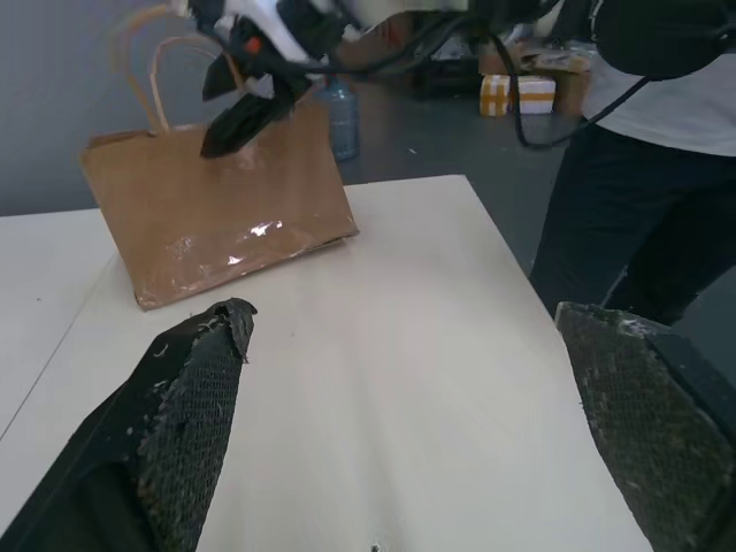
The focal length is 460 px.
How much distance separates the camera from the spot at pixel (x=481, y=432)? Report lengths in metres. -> The camera is 0.28 metres from the spot at pixel (x=481, y=432).
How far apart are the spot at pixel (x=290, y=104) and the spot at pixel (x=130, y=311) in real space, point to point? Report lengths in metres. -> Close to 0.23 metres.
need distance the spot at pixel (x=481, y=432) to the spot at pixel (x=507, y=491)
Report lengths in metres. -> About 0.04 metres.
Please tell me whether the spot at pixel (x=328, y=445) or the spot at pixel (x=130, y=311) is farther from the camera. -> The spot at pixel (x=130, y=311) is the farther one.
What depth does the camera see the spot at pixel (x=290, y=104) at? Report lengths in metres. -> It's roughly 0.33 metres from the lens.
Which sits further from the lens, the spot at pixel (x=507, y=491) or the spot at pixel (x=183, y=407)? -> The farther one is the spot at pixel (x=507, y=491).
